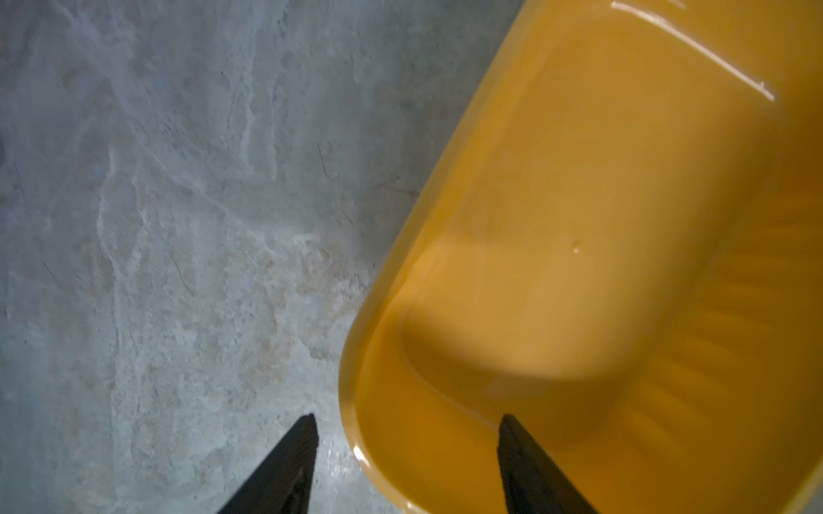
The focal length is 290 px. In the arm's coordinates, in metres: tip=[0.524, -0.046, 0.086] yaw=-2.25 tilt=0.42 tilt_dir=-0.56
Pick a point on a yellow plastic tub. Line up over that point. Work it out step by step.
Yellow plastic tub: at (596, 293)
Going straight down, the gripper lands at: (412, 350)
Error right in the image ~ 0.102 m
Error up in the image ~ 0.032 m
Image right, in the arm's axes = (cos(yaw), sin(yaw)) = (cos(-2.25), sin(-2.25)) = (-0.628, -0.778)
Image up, in the arm's axes = (-sin(yaw), cos(yaw)) = (0.778, -0.628)
Move = error right * image right + error up * image up = 0.102 * (-0.628, -0.778) + 0.032 * (0.778, -0.628) = (-0.039, -0.099) m
New position = tip + move = (0.524, -0.046) + (-0.039, -0.099) = (0.485, -0.145) m
Distance to move = sqrt((-0.039)**2 + (-0.099)**2) = 0.106 m
Lined up to begin with (within 0.02 m)? 0.106 >= 0.02, so no
